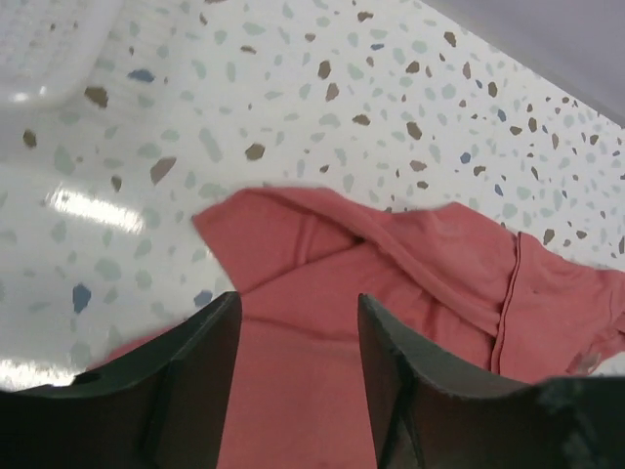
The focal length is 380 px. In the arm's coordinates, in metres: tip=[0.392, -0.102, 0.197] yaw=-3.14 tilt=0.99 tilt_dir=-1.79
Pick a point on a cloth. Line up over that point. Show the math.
Cloth: pixel (525, 313)
Spot straight below the gripper: (235, 289)
Offset right in the picture ≈ 0.329 m
Offset up in the picture ≈ -0.028 m
Picture right, in the arm's axes = (cos(yaw), sin(yaw)) = (cos(-3.14), sin(-3.14)) = (-1.000, -0.002)
Picture up, in the arm's axes = (-sin(yaw), cos(yaw)) = (0.002, -1.000)
Move = offset right · picture right + offset up · picture up = 0.329 · (-1.000, -0.002) + (-0.028) · (0.002, -1.000) = (-0.329, 0.027) m
Target = tip + move = (0.392, -0.102) + (-0.329, 0.027) = (0.063, -0.075) m
Length of the move = √((-0.329)² + 0.027²) = 0.330 m
Already lined up (within 0.02 m)? 0.330 ≥ 0.02, so no
